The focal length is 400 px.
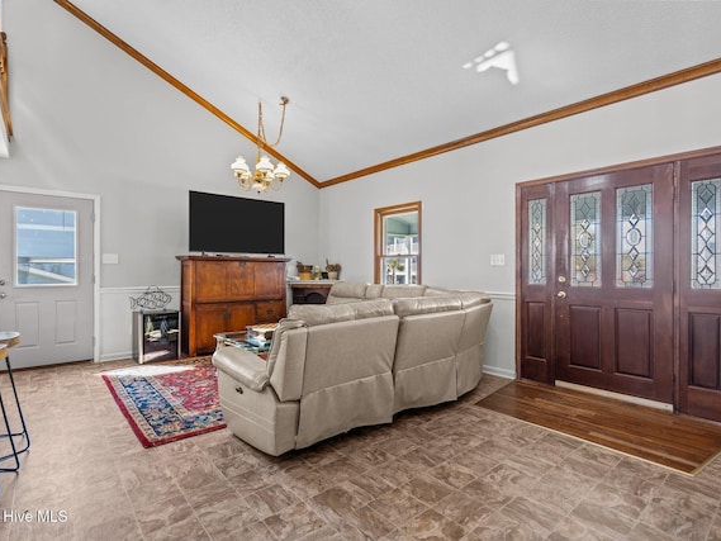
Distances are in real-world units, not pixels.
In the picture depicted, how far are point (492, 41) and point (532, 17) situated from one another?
15.5 inches

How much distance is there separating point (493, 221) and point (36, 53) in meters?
5.58

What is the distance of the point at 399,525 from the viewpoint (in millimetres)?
1907

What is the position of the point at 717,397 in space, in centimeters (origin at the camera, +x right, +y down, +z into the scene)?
(277, 98, 317)

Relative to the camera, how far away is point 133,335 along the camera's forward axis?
17.2 ft

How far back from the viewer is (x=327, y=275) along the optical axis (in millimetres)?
6832

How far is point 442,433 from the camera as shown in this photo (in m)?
2.92

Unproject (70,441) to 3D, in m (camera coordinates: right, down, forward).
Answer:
(-1.99, 1.17, 2.76)

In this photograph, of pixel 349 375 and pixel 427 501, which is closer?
pixel 427 501

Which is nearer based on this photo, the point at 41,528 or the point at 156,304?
the point at 41,528

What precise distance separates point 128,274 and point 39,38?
287 centimetres

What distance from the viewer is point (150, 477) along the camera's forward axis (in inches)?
91.2

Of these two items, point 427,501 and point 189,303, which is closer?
point 427,501

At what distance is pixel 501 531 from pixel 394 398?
127 cm

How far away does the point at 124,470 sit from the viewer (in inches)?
93.9

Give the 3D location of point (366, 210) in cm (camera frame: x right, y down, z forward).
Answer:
(10, -93, 633)

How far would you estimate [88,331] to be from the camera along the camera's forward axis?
499 cm

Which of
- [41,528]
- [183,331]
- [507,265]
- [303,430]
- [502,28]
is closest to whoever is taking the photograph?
[41,528]

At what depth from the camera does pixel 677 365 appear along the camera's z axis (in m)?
3.37

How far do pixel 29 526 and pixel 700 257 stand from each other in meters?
4.65

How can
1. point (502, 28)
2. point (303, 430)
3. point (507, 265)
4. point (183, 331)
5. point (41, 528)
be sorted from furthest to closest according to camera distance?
1. point (183, 331)
2. point (507, 265)
3. point (502, 28)
4. point (303, 430)
5. point (41, 528)

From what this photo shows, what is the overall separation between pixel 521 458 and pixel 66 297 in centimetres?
517

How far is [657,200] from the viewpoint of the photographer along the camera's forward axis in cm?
346
